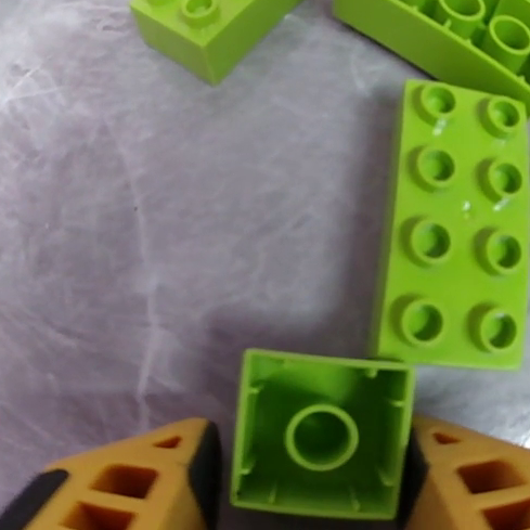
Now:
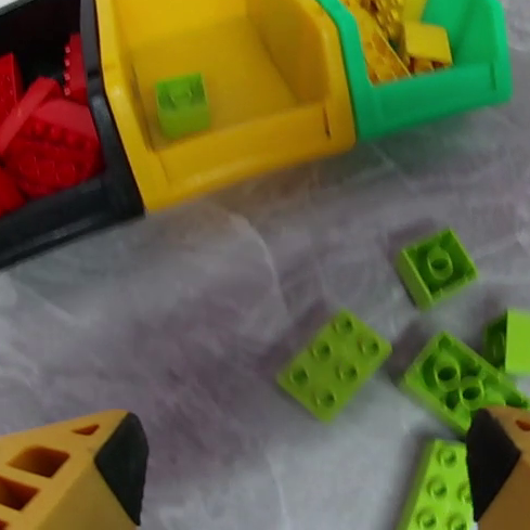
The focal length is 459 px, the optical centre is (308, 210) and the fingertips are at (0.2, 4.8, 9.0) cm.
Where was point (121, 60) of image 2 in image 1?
out of view
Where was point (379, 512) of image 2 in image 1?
[325, 240]
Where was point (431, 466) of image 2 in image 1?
[409, 124]
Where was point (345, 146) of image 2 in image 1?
out of view
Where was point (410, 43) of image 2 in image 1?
out of view
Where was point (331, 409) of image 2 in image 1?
[209, 23]
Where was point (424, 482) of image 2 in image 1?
[402, 159]
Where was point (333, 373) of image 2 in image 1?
out of view
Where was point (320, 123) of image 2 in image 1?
out of view
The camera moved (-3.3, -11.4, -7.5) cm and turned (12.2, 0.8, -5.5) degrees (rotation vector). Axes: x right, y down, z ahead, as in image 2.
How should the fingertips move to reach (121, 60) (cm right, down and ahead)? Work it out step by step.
In image 1: out of view, so can't triangulate
Depth by eye ~ 22.5 cm
Right of the camera ~ -10.2 cm
Down from the camera ~ -8.2 cm
From the fingertips = (right, down, depth) - fingertips = (-10.2, -8.2, 22.5) - (0.2, 4.8, 9.0) = (-10.4, -13.0, 13.5) cm
Between the fingers? no
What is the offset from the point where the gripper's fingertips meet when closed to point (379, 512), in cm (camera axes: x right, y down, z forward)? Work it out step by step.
In image 1: (325, 240)
Lens distortion: too large to triangulate
Depth by eye ~ 18.2 cm
Right of the camera ~ 3.4 cm
Down from the camera ~ 14.6 cm
From the fingertips = (right, down, depth) - fingertips = (3.4, 14.6, 18.2) - (0.2, 4.8, 9.0) = (3.2, 9.8, 9.2) cm
Between the fingers? no
